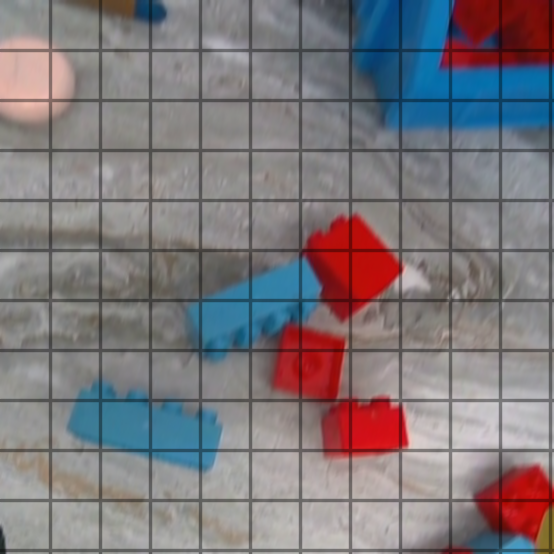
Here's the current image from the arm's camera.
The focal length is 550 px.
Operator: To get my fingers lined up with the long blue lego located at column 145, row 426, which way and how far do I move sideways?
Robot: 50 mm left
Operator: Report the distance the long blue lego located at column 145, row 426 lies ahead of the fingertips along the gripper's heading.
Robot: 125 mm
